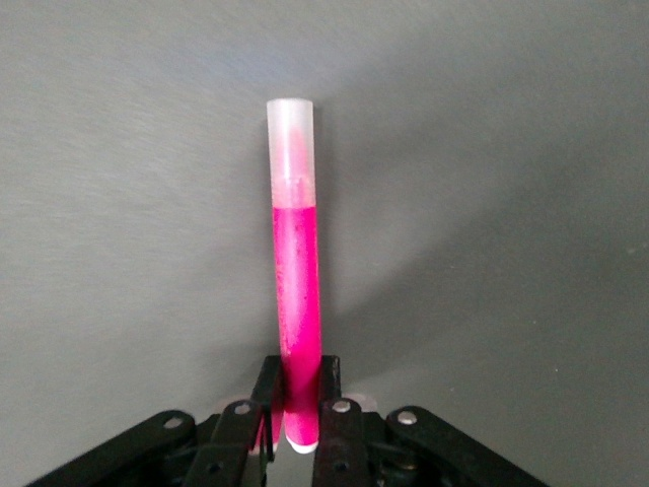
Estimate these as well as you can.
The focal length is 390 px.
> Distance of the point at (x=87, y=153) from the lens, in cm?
14.2cm, roughly.
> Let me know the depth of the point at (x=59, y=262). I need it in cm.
Maybe 15.2cm.
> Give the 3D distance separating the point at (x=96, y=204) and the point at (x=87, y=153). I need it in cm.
Roughly 1.9cm.
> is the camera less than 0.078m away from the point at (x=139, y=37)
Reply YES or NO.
NO
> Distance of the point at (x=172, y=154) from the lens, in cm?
Depth: 14.4cm.
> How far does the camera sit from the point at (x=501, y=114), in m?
I'd estimate 0.147m.
